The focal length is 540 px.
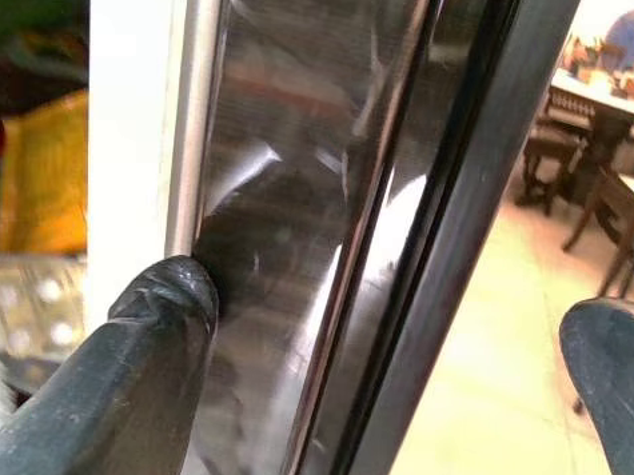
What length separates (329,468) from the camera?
12.6 centimetres

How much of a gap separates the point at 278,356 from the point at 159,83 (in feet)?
0.191

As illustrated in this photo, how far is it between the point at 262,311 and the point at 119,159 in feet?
0.137

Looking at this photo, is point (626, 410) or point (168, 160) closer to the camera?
point (626, 410)

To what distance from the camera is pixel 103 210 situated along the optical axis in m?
0.118

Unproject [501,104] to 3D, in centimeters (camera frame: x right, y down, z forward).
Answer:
(2.9, -2.1, 8.5)

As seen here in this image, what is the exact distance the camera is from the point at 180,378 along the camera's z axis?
3.24 inches

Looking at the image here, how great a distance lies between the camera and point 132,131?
10.7 cm

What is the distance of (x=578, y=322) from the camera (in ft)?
0.310

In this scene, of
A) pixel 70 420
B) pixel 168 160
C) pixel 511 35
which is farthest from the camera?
pixel 168 160

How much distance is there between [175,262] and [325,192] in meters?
0.029

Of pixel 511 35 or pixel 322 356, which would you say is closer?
pixel 511 35

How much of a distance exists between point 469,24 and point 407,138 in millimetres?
19

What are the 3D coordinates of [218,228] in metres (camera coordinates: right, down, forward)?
(-0.018, -0.002, 0.103)

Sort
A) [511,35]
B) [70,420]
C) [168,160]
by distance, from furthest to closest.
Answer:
1. [168,160]
2. [511,35]
3. [70,420]

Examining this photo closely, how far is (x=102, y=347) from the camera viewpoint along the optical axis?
7.1 centimetres

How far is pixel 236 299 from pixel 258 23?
5.1cm

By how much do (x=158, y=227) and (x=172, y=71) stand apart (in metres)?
0.031

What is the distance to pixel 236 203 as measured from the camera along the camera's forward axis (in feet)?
0.329

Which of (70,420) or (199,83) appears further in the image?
(199,83)

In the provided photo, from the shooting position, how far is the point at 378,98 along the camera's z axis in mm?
88

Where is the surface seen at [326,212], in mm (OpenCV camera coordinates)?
(2, -4, 98)

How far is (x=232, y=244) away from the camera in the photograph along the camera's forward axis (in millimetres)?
103
